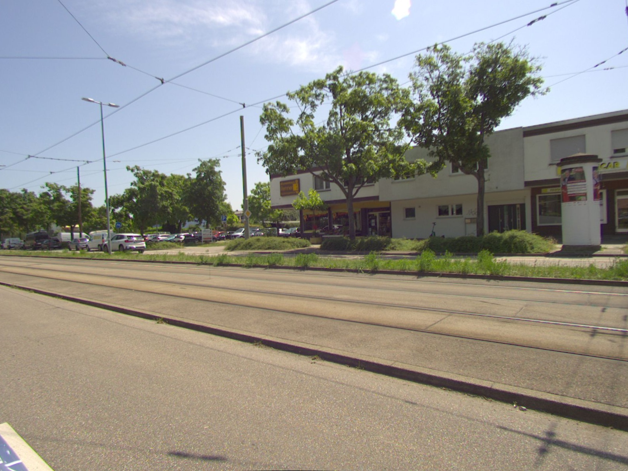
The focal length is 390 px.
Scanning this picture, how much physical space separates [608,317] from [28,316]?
1016 cm

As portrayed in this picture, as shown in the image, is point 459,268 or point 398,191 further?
point 398,191

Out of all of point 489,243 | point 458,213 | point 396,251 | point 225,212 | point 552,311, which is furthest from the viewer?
point 225,212

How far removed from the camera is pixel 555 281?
30.1 feet

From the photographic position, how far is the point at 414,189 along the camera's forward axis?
2942cm

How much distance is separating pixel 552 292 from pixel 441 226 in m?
22.9

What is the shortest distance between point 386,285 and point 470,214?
21547 mm

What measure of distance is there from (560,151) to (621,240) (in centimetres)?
583

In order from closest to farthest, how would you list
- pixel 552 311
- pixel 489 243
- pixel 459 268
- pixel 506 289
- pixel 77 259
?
pixel 552 311
pixel 506 289
pixel 459 268
pixel 489 243
pixel 77 259

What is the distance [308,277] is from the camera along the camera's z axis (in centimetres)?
1204

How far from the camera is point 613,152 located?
74.1ft

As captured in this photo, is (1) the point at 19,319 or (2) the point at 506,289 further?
(2) the point at 506,289

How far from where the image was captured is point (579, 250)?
17.6m

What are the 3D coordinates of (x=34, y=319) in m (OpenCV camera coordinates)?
(-5.43, 1.59, 7.32)

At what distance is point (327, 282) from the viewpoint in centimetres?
1073

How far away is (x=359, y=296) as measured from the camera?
8297 millimetres

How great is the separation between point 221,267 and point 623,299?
12.9 meters

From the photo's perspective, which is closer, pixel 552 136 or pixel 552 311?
pixel 552 311

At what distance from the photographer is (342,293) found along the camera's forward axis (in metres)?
8.82

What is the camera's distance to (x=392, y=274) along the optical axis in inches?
457

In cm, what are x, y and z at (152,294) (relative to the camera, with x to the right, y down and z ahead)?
(-415, 147, 981)

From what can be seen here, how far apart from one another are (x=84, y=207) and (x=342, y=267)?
171 feet

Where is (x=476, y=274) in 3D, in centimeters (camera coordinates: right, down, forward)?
(411, 96, 1021)
